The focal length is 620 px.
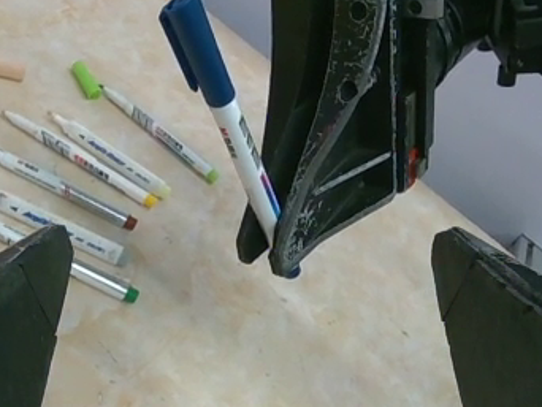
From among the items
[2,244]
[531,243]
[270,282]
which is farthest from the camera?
[531,243]

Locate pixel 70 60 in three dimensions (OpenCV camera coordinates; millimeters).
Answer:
(-182, -129, 546)

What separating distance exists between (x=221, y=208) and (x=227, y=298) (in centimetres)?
9.6

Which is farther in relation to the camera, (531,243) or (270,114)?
(531,243)

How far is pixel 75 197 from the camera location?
420mm

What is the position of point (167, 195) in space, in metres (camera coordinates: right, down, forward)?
(-0.080, -0.006, 0.477)

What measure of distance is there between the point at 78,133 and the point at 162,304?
0.155 m

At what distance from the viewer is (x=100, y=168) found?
1.481 feet

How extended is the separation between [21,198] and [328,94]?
0.787ft

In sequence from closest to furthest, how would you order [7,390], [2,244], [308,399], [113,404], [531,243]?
1. [7,390]
2. [113,404]
3. [2,244]
4. [308,399]
5. [531,243]

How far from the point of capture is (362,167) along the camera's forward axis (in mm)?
277

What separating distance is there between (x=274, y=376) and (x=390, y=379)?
106 mm

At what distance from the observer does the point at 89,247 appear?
397 mm

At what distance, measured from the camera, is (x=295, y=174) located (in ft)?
0.868

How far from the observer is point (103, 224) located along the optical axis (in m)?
0.426

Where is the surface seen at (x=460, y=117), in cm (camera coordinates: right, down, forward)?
(23.7, -10.8, 78.0)

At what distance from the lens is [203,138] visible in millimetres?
572

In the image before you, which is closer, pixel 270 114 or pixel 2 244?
pixel 270 114

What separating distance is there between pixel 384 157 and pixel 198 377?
0.184m

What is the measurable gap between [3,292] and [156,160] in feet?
1.329

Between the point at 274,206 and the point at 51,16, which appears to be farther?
the point at 51,16

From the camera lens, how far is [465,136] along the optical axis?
785 mm

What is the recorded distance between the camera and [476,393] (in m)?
0.125
